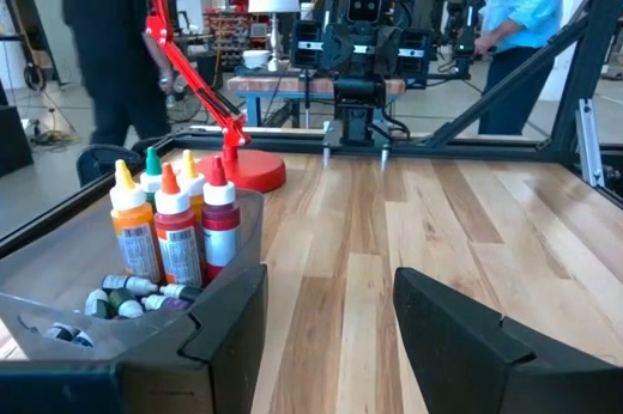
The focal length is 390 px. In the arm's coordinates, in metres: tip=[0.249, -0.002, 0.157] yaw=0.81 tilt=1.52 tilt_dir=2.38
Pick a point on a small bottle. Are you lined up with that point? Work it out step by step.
Small bottle: pixel (131, 208)
Going straight down, the gripper lands: below the image
Offset right in the image ≈ -0.162 m
Offset up in the image ≈ 0.223 m
Image right, in the arm's axes = (cos(yaw), sin(yaw)) = (cos(0.81), sin(0.81)) = (0.689, 0.724)
Image up, in the arm's axes = (-sin(yaw), cos(yaw)) = (-0.724, 0.689)
Move = offset right × image right + offset up × image up = -0.162 × (0.689, 0.724) + 0.223 × (-0.724, 0.689) = (-0.273, 0.036) m
Goal = tip + move = (0.249, -0.002) + (-0.273, 0.036) = (-0.024, 0.034) m
Length of the move = √((-0.273)² + 0.036²) = 0.275 m
Lined up (within 0.02 m)? 0.275 ≥ 0.02, so no
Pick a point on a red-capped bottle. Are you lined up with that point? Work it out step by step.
Red-capped bottle: pixel (174, 219)
Going straight down, the gripper lands: below the image
Offset right in the image ≈ -0.122 m
Offset up in the image ≈ 0.215 m
Image right, in the arm's axes = (cos(yaw), sin(yaw)) = (cos(0.81), sin(0.81)) = (0.689, 0.724)
Image up, in the arm's axes = (-sin(yaw), cos(yaw)) = (-0.724, 0.689)
Move = offset right × image right + offset up × image up = -0.122 × (0.689, 0.724) + 0.215 × (-0.724, 0.689) = (-0.240, 0.060) m
Goal = tip + move = (0.249, -0.002) + (-0.240, 0.060) = (0.009, 0.058) m
Length of the move = √((-0.240)² + 0.060²) = 0.247 m
Lined up (within 0.02 m)? 0.247 ≥ 0.02, so no
